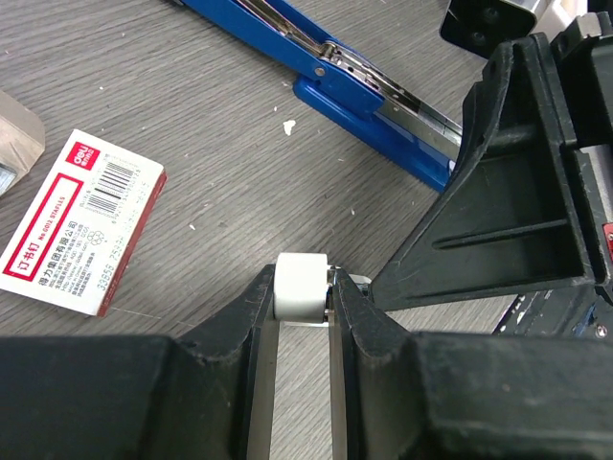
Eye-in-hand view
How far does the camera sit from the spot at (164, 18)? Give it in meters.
around 0.199 m
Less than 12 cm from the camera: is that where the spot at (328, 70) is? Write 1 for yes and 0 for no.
0
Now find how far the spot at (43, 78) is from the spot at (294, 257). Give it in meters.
around 0.147 m
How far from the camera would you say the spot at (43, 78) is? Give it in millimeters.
around 167 mm
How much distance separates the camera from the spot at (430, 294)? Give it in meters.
around 0.153 m
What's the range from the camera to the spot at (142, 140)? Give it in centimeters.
around 18.0 cm
